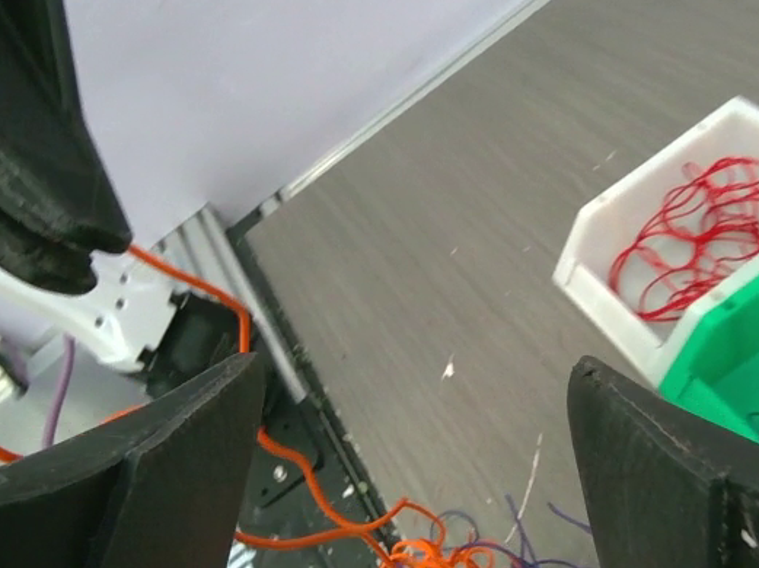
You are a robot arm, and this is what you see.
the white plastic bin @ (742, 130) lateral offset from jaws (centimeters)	right: 23
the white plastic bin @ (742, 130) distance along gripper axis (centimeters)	29
